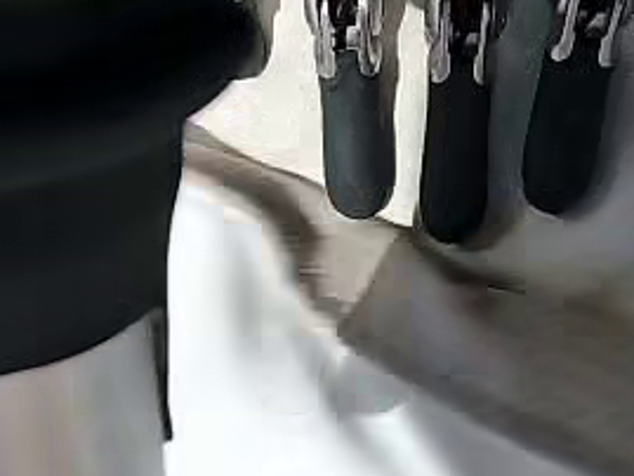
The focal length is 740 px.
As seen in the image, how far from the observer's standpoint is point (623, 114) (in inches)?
5.07

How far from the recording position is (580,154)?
127mm

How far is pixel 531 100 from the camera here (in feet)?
0.441

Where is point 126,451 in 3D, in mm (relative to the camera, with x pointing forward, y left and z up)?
(76, 19, -21)

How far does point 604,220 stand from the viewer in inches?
5.28

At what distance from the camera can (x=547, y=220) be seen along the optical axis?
14.0 cm

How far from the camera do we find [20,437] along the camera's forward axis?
0.070 m

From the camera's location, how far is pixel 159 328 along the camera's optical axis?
76 mm

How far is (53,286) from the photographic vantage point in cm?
6.3

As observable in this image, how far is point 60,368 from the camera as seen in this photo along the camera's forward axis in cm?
6.7

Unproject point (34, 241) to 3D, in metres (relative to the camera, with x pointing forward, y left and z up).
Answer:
(0.061, 0.022, 0.000)

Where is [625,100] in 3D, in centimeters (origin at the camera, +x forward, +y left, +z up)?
(12.8, -5.5, 2.4)
